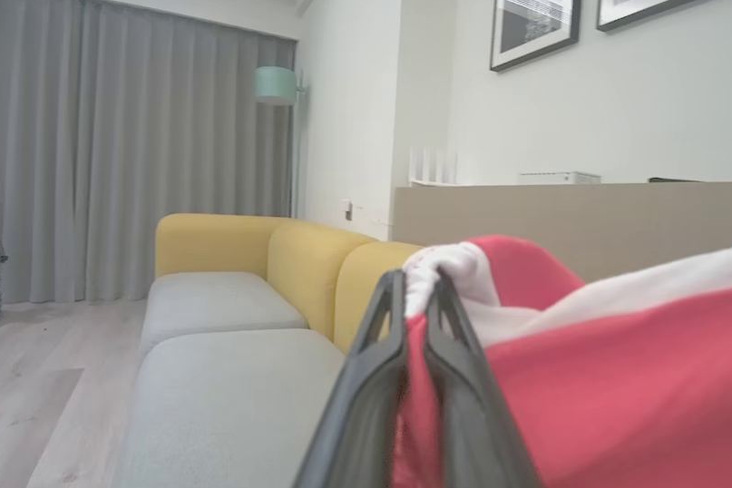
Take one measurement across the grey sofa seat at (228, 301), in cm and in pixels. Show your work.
True size: about 58.1 cm
Opposite edges: (146, 317), (278, 293)
Apparent size = sqrt((278 - 146)^2 + (317 - 293)^2) = 134 px
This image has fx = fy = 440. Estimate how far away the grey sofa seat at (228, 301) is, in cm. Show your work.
Depth = focal length * true size / apparent size = 440 * 58.1 / 134 = 190.8 cm
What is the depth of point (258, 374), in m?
1.084
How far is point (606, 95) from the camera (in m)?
1.281
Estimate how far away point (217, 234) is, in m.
2.630
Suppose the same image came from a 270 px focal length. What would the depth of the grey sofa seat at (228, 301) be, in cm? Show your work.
Depth = focal length * true size / apparent size = 270 * 58.1 / 134 = 117.1 cm
